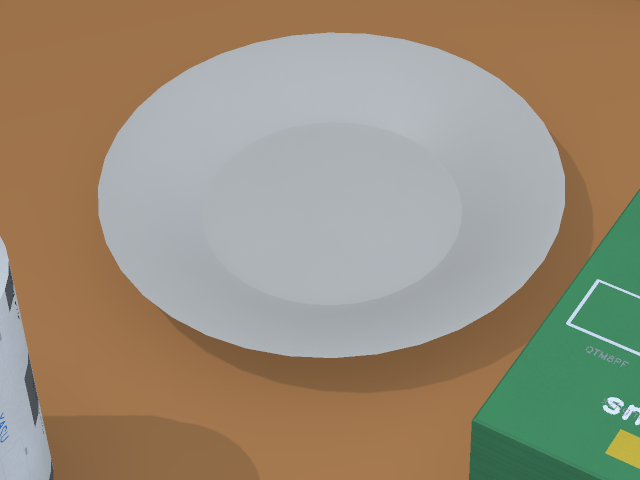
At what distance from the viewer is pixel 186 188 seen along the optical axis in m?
0.704

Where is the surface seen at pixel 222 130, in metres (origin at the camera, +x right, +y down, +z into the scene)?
(-0.038, -0.043, 0.725)

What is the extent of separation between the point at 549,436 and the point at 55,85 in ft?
1.004

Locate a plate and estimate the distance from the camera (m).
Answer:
[331,195], 0.704 m

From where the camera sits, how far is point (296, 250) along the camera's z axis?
68.4 cm

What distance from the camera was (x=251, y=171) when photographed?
0.715 meters

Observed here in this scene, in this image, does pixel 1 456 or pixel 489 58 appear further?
pixel 489 58

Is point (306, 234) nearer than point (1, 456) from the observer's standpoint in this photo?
No

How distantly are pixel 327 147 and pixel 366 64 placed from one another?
0.137 ft

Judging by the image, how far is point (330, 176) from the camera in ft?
2.334

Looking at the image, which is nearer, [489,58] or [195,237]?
[195,237]

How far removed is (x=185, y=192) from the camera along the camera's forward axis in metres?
0.703

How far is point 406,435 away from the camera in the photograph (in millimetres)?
627

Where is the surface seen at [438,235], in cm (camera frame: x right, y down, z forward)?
(4.4, -0.2, 68.8)

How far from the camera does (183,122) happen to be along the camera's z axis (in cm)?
72.2

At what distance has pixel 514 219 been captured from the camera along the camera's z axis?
2.230 ft

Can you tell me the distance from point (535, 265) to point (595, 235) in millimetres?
46
